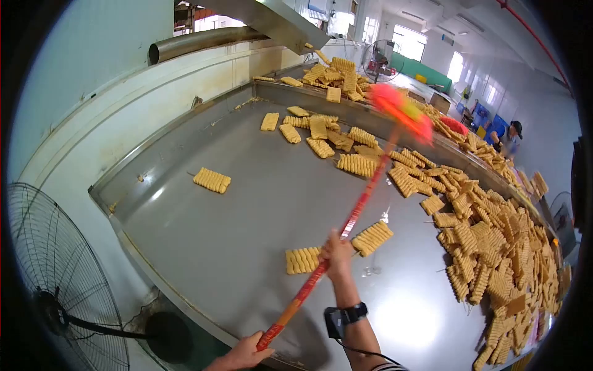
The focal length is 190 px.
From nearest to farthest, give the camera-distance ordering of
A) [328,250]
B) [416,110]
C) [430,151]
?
[328,250], [416,110], [430,151]

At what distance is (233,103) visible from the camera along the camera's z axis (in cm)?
106.1

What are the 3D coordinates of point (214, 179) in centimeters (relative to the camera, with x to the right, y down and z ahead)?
(-31.6, -2.4, 67.9)

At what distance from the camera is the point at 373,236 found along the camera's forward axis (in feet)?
1.873

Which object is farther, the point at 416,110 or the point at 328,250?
the point at 416,110

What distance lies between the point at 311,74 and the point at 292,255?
1082 millimetres

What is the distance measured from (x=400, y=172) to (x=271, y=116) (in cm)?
73.8

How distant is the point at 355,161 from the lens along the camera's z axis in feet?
2.606

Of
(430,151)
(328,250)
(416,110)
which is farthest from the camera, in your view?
(430,151)

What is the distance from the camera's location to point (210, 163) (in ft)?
3.306

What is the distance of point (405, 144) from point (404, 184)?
40.1 cm

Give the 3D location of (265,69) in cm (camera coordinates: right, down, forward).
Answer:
(-23.8, -85.6, 120.8)

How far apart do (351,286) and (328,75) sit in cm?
114.5

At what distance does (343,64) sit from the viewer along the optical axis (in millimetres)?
1018

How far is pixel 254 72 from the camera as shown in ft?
3.747

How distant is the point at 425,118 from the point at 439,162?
48.8 centimetres

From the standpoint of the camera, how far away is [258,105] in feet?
3.895

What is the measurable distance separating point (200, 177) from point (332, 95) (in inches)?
31.27

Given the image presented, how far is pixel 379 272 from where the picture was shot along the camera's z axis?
1.682ft

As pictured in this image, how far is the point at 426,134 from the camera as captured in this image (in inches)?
24.95

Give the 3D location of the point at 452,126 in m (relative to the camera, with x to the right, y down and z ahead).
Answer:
(1.220, -0.461, 1.067)
